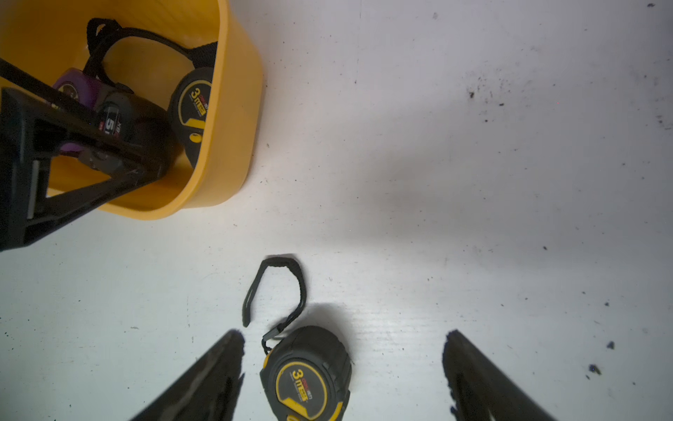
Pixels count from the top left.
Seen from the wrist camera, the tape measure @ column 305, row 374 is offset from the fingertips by 2.4 cm to the left.
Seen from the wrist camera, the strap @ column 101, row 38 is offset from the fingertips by 24.4 cm to the left.
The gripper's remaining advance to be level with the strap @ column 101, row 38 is 22.2 cm.
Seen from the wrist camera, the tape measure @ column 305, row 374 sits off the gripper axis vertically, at 7.6 cm down.
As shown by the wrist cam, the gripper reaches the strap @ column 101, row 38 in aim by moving up.
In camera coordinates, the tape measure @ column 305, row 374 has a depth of 15.9 cm.
